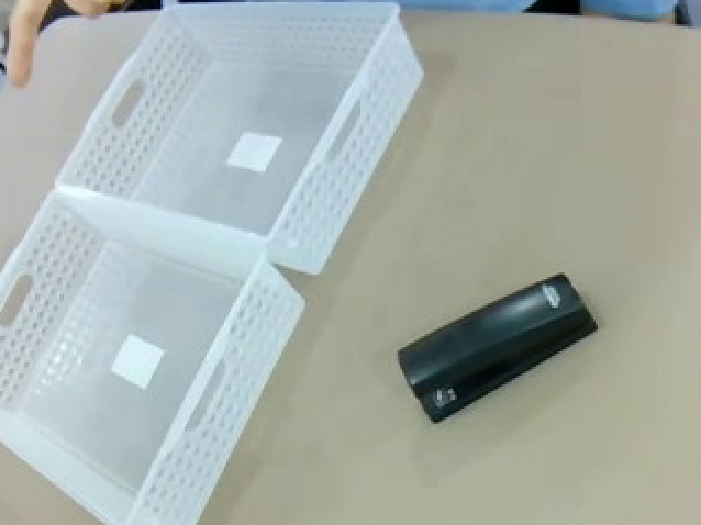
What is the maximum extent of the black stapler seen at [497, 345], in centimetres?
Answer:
11.3
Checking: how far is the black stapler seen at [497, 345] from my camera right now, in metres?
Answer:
0.457
